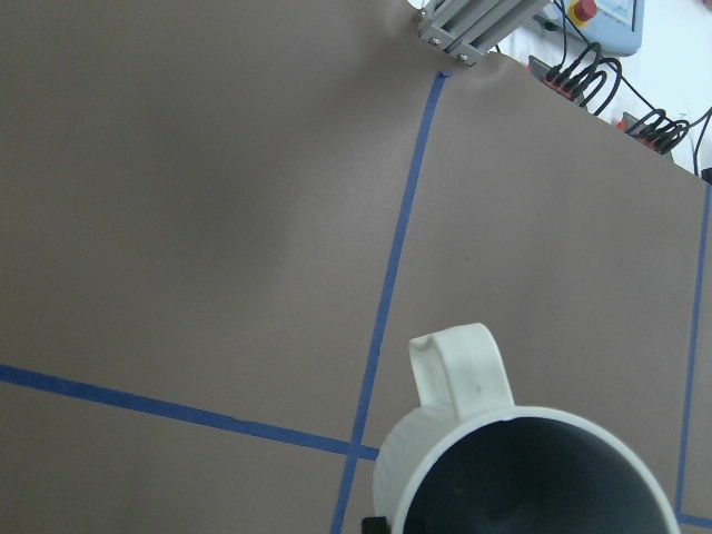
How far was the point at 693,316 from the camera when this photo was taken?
23.75 inches

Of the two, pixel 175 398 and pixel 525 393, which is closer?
pixel 175 398

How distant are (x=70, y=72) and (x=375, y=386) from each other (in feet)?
1.06

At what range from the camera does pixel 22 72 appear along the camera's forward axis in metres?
0.35

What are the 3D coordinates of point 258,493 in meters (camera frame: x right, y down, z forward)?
(-0.071, 0.163, 0.378)

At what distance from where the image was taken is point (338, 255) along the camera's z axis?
0.43 m

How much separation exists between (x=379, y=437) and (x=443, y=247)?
0.17 meters

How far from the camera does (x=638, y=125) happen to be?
66.0 cm

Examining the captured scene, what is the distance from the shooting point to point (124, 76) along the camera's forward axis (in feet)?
1.23

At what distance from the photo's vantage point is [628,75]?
0.77m

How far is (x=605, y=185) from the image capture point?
56.8 centimetres

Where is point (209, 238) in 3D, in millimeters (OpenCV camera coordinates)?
(-109, -23, 385)

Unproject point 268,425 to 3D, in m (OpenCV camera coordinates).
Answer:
(-0.066, 0.116, 0.387)

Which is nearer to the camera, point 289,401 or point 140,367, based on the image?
point 140,367

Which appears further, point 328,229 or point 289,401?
point 328,229

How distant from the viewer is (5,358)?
325 mm

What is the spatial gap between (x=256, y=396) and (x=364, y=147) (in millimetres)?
226

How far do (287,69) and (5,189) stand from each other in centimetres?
22.6

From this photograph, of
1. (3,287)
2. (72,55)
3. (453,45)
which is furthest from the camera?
(453,45)

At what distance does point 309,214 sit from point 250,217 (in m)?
0.05

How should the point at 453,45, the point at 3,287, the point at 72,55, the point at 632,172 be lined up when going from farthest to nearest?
1. the point at 632,172
2. the point at 453,45
3. the point at 72,55
4. the point at 3,287

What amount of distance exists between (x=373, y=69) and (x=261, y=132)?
0.12 m

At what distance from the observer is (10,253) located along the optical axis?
33.3cm
